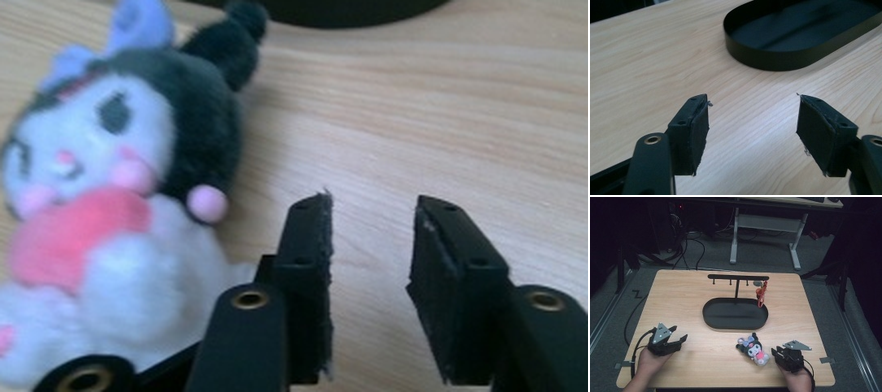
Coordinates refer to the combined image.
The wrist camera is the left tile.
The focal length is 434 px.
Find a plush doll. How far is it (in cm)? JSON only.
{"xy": [106, 208], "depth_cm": 9.8}
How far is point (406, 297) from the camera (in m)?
0.13
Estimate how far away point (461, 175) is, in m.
0.15
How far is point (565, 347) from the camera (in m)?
0.06
